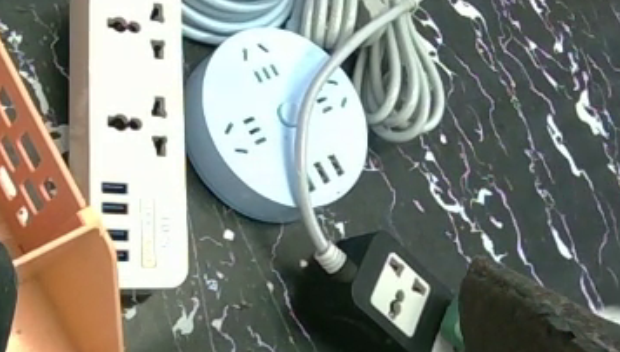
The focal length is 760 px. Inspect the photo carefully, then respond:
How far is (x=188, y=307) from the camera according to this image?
382 mm

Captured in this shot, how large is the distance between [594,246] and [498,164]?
4.10 inches

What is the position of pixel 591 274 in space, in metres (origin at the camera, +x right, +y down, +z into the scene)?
(0.204, 0.072, 0.570)

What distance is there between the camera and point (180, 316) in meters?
0.378

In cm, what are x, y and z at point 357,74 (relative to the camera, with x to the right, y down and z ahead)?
(3.0, -6.5, 48.9)

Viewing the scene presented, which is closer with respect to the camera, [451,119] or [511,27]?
[451,119]

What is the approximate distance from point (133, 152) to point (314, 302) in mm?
135

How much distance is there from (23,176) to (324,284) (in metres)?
0.173

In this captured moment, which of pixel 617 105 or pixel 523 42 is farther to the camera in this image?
pixel 617 105

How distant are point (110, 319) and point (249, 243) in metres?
0.126

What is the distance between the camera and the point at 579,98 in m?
0.635

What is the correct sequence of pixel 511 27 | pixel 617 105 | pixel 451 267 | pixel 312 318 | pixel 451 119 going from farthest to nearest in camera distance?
pixel 617 105, pixel 511 27, pixel 451 119, pixel 451 267, pixel 312 318

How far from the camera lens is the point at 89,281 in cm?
29.9

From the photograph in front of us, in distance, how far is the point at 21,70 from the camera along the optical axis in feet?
1.214

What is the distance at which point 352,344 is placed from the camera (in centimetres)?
42.4

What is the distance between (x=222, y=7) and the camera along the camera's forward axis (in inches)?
16.52

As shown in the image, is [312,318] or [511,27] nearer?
[312,318]

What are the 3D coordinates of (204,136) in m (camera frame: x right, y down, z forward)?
(-0.056, -0.020, 0.391)

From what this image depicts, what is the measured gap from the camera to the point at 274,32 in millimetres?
432

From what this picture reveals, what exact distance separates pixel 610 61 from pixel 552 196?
0.175 meters

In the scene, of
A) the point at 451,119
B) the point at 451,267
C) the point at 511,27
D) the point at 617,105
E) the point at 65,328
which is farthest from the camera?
the point at 617,105

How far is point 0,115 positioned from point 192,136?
0.120 meters

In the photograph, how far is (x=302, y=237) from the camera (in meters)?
0.435
